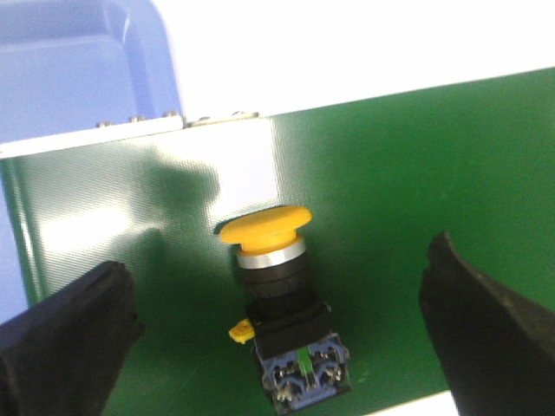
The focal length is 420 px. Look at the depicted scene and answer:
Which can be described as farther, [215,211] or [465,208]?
[465,208]

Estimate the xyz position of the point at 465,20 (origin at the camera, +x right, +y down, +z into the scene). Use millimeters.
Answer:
(127, -114, 290)

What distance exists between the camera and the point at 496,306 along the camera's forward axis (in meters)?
0.078

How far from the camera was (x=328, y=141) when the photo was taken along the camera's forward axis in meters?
0.203

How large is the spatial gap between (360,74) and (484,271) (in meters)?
0.141

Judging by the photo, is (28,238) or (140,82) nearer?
(28,238)

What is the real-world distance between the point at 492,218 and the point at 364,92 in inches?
4.38

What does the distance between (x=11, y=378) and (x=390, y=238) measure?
17.4 centimetres

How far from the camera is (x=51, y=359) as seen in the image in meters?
0.073

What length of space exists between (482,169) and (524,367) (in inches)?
6.59

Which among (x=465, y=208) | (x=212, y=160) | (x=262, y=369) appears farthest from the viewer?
(x=465, y=208)

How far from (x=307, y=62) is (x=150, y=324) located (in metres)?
0.180

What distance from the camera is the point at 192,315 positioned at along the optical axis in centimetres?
18.9

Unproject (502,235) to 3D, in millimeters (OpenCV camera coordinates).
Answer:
(116, 24, 221)

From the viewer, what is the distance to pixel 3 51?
232 mm

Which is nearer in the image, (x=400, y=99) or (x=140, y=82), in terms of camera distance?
(x=400, y=99)

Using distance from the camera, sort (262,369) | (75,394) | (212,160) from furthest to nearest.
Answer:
(212,160) > (262,369) > (75,394)

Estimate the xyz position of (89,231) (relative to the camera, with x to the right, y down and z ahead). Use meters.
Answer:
(-0.080, 0.018, 0.181)

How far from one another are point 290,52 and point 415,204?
127mm

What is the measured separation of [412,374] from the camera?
0.211 meters

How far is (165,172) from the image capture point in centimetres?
18.8

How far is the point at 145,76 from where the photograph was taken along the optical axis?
0.736ft

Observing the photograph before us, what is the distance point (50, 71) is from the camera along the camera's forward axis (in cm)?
23.7
